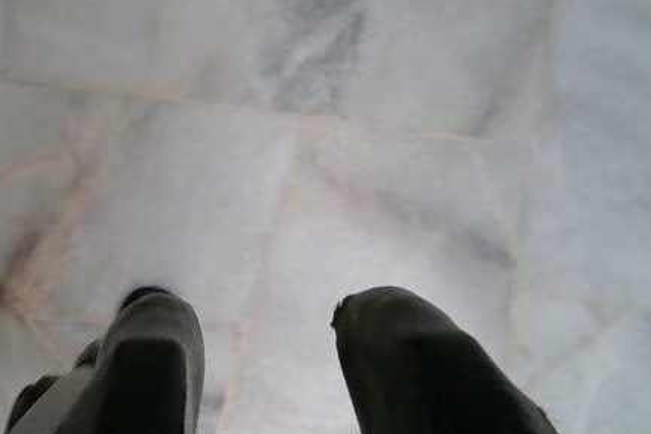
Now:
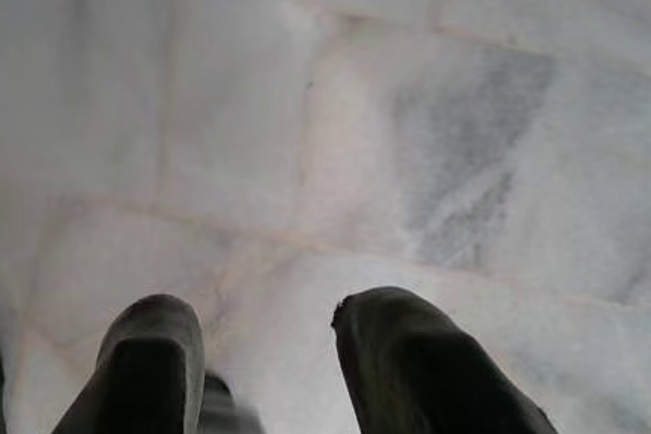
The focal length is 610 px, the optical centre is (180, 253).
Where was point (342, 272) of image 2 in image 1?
[199, 123]
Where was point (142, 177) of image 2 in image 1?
out of view
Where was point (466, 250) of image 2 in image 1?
[322, 93]
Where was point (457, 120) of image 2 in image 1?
out of view
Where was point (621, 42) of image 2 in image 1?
out of view
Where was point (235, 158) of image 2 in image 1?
[82, 15]
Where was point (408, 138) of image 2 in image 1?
out of view
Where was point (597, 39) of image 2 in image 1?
out of view
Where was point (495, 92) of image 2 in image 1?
out of view
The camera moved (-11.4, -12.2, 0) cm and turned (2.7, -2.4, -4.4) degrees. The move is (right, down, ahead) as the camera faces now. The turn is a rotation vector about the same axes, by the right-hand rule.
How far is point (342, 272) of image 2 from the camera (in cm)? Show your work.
In image 1: (199, 123)
Lens distortion: small
With the camera's turn undone = (199, 123) rotated by (-2.7, 2.4, 4.4) degrees = (233, 155)
Parallax in y = 155 − 272 = -117 px
Pixels from centre = 155 − 253 = -98 px
Depth = (focal length × move down − pixels from centre × move ahead) / parallax = (610 × (-12.2) − (-98) × 0) / (-117) = (-7442 − 0) / (-117) = -7442 / (-117) = 63.6 cm
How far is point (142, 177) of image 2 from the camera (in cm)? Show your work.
In image 1: out of view, so can't triangulate
Depth by eye ≈ 63.8 cm
